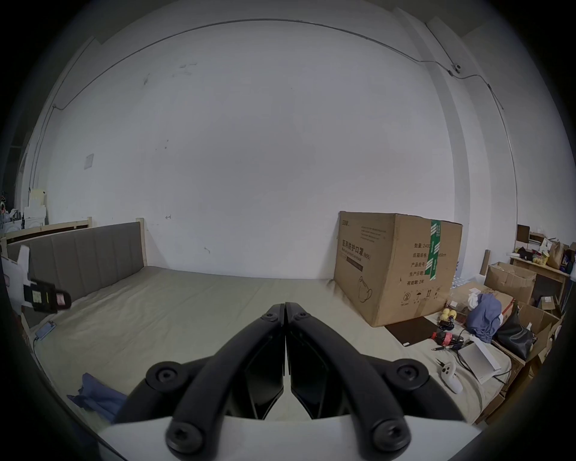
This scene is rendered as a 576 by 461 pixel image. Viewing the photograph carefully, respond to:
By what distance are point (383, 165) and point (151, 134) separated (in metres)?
1.94

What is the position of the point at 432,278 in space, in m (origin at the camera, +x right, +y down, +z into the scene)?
(0.699, 0.228, 0.611)

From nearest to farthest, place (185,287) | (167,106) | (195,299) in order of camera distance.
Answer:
(195,299) < (185,287) < (167,106)

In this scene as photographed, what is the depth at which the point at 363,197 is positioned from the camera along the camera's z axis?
118.3 cm

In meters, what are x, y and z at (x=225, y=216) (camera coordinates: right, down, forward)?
(-0.432, -0.100, 1.121)

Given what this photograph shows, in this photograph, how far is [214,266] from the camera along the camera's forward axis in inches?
45.35

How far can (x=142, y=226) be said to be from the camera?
104.4cm

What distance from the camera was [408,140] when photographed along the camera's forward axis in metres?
1.15

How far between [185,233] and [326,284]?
3.491 ft

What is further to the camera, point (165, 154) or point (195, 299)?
point (165, 154)

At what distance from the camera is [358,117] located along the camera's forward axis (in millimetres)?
1097

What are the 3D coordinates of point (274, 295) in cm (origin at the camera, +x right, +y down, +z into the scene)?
(-7.8, 36.0, 91.4)

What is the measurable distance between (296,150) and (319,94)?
55.3cm

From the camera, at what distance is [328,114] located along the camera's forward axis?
1.08 m

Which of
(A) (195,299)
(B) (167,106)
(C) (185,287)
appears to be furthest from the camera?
(B) (167,106)

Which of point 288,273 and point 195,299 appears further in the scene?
point 288,273

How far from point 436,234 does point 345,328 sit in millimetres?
592

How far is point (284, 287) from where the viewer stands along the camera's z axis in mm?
1025

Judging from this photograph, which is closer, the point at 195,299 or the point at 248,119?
the point at 195,299

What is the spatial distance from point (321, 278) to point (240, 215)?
74.2cm

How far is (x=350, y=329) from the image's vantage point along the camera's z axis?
2.021ft

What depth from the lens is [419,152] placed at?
1.17m

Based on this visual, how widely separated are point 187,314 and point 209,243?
0.60 meters
